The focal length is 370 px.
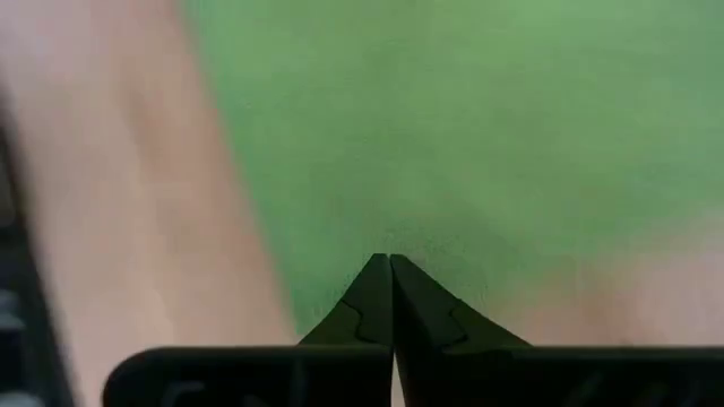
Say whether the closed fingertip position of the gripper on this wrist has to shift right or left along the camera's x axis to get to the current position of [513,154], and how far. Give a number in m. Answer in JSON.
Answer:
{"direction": "right", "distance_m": 0.036}

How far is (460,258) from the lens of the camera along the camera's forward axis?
4.54 inches

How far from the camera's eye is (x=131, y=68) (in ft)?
0.469

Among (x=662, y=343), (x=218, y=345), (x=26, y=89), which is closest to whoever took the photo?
(x=662, y=343)

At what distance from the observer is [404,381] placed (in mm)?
85

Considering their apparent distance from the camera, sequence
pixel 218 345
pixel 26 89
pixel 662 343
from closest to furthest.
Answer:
pixel 662 343 → pixel 218 345 → pixel 26 89

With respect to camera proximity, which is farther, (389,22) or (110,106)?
(110,106)

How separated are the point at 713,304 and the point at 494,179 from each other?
0.068m

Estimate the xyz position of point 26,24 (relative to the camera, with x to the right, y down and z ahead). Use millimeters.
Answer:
(-142, -77, 155)

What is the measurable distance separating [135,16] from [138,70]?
0.87 inches

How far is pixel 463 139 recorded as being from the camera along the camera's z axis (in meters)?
0.116

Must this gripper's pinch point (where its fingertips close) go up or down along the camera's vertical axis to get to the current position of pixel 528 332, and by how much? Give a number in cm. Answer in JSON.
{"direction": "down", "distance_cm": 2.0}

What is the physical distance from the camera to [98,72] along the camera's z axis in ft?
0.480

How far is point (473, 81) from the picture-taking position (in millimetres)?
116

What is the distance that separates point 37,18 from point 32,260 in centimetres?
10.2

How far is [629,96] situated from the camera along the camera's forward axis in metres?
0.106

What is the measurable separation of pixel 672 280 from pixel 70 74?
0.742ft

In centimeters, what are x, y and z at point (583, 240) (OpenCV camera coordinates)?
(6.6, 1.0, 10.8)

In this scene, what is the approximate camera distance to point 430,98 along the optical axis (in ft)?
0.388

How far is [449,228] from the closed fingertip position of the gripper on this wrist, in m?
0.022

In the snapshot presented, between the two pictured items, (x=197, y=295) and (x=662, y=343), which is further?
(x=197, y=295)

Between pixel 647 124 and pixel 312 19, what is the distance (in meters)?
0.110

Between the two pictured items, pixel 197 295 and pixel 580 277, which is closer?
pixel 580 277

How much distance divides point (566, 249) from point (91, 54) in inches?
7.49

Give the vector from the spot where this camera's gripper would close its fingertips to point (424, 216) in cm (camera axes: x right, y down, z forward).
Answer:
(1.0, -1.5, 0.9)

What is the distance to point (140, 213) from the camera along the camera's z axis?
0.141 metres

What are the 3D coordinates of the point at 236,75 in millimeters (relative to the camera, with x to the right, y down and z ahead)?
(-45, -48, 133)
